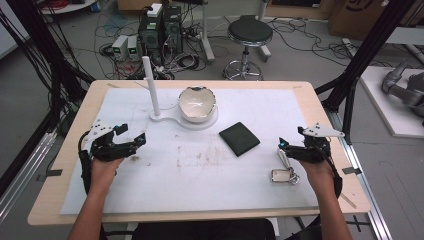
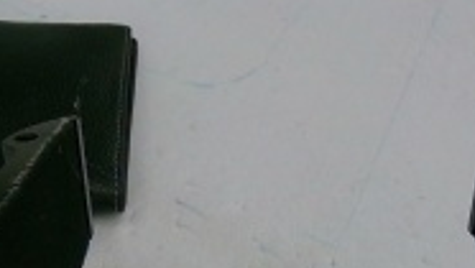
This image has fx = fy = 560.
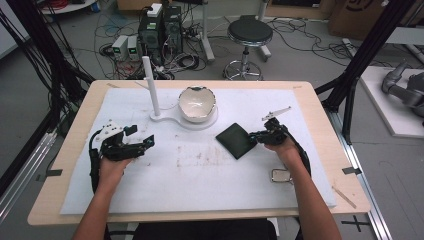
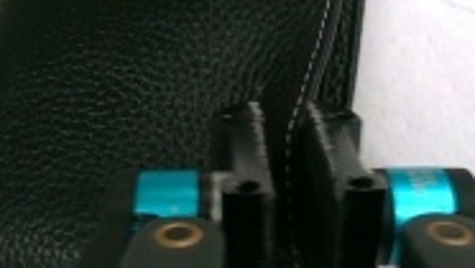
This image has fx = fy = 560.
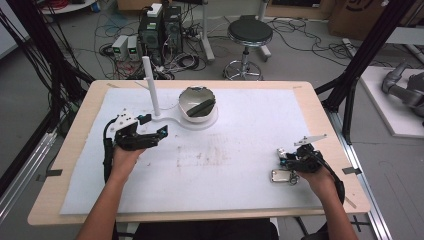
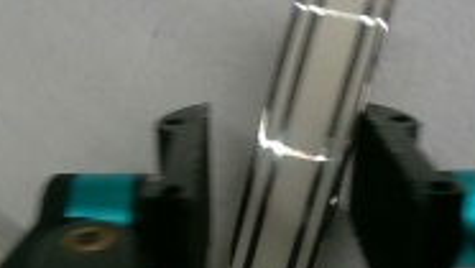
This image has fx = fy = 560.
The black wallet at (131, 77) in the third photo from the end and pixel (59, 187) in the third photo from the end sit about 0.029 m from each other.
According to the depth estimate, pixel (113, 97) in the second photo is 0.236 m from the camera.
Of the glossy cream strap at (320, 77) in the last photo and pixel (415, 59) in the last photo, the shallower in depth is the glossy cream strap at (320, 77) in the last photo.
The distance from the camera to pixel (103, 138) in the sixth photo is 0.118 m.
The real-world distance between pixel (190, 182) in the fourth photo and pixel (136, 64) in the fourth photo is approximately 0.046 m.
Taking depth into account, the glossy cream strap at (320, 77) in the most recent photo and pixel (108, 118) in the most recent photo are 0.047 m apart.
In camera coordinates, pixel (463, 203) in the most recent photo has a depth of 0.074 m.
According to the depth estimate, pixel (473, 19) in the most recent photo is 0.126 m from the camera.
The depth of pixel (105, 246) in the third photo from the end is 0.078 m.
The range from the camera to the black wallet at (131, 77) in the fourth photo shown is 0.125 m.
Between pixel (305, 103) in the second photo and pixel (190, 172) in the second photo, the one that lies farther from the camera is pixel (305, 103) in the second photo.
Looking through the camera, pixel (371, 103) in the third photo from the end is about 0.136 m away.
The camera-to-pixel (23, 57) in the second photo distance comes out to 0.248 m.
